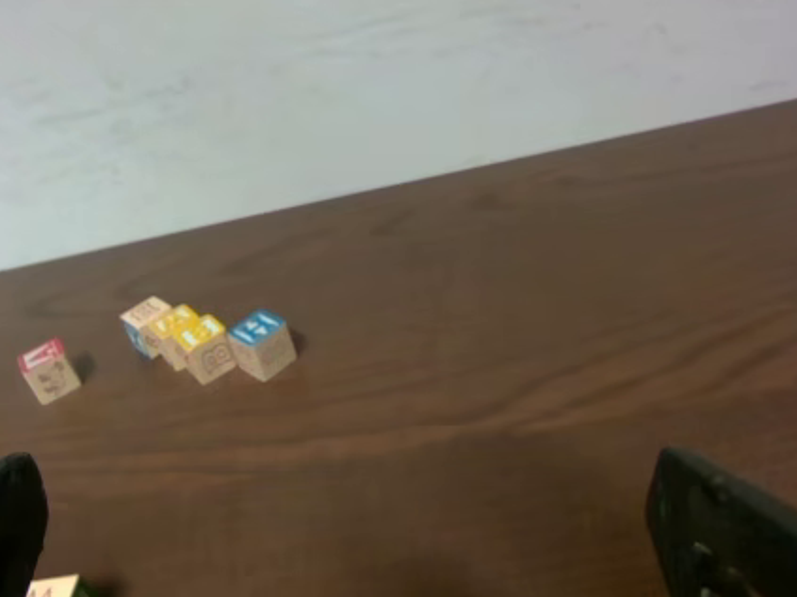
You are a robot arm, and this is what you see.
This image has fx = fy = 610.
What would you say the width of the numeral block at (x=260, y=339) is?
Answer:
4.2 cm.
